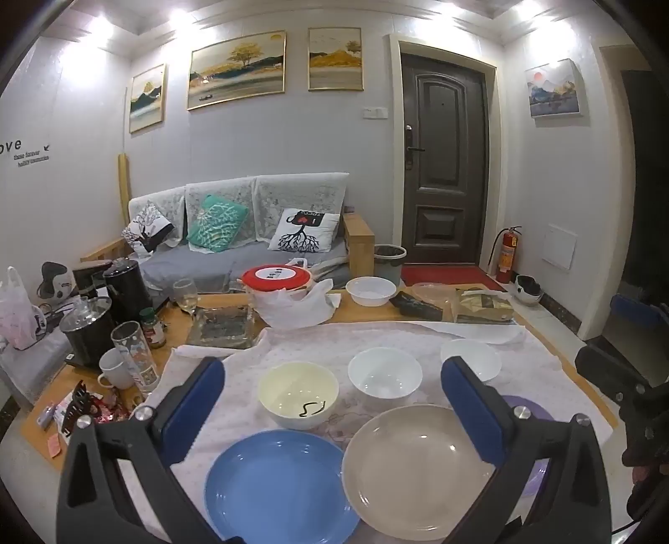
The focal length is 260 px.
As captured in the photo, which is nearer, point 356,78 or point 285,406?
point 285,406

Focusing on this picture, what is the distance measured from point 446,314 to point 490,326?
0.426 ft

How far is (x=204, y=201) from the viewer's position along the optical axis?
1.605 metres

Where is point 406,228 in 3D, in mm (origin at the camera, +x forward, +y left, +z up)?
(2122, -630, 471)

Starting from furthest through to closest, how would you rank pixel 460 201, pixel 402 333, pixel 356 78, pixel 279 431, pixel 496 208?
pixel 460 201 → pixel 496 208 → pixel 356 78 → pixel 402 333 → pixel 279 431

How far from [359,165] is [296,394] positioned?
1.686 metres

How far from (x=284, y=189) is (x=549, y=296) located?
2112 mm

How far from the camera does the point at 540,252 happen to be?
4.953ft

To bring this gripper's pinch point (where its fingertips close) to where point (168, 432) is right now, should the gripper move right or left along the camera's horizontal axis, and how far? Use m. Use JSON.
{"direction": "left", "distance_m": 0.051}

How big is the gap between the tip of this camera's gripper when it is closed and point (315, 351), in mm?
404

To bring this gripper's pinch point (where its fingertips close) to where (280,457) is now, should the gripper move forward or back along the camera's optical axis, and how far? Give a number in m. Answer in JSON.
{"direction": "forward", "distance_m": 0.158}

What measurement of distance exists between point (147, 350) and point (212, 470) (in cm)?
23.6

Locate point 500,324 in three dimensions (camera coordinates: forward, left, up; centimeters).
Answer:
(54.1, -42.1, -10.5)

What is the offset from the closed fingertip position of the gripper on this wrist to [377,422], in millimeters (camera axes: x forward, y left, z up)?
(170, -58, -149)

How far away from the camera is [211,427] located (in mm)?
325

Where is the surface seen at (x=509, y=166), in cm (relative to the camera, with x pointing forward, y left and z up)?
(171.1, -157.9, 104.4)

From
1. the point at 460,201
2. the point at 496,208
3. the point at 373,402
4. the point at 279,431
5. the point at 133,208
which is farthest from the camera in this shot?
the point at 460,201

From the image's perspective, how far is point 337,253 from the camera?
1448 mm

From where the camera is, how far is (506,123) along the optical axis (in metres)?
1.513

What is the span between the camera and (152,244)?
154.1 cm

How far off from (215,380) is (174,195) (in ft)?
6.665

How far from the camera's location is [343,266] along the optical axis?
1.272 m

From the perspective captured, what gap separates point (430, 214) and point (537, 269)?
3.478 ft

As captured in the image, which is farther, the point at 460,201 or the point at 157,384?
the point at 460,201

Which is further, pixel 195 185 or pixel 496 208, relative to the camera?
pixel 496 208

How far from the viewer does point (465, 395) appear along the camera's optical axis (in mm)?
82

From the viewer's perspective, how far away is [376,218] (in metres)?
1.871
